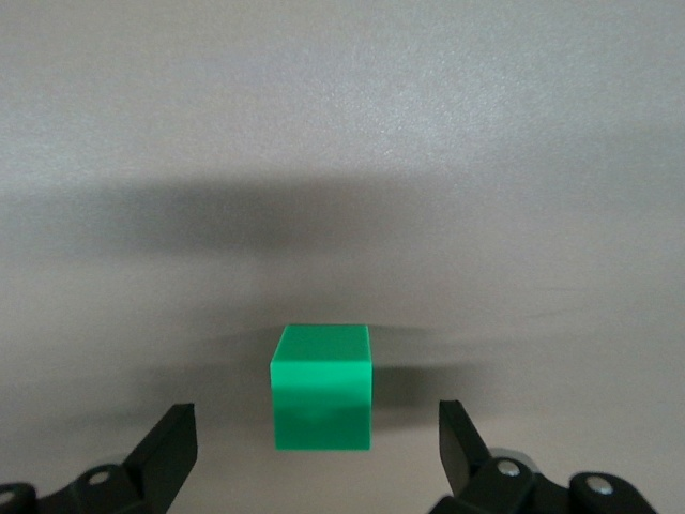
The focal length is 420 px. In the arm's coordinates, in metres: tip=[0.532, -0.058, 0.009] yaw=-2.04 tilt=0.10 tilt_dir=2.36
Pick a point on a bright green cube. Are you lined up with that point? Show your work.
Bright green cube: at (321, 403)
Going straight down, the gripper lands at: (317, 409)
Offset right in the image: about 0.002 m
Offset up in the image: about 0.013 m
Image right, in the arm's axes = (cos(yaw), sin(yaw)) = (cos(-2.04), sin(-2.04)) = (-0.452, -0.892)
Image up, in the arm's axes = (-sin(yaw), cos(yaw)) = (0.892, -0.452)
Move = offset right * image right + offset up * image up = 0.002 * (-0.452, -0.892) + 0.013 * (0.892, -0.452) = (0.011, -0.008) m
Target = tip + move = (0.532, -0.058) + (0.011, -0.008) = (0.543, -0.066) m
Length of the move = sqrt(0.011^2 + (-0.008)^2) = 0.014 m
Lined up (within 0.02 m)? 0.014 < 0.02, so yes
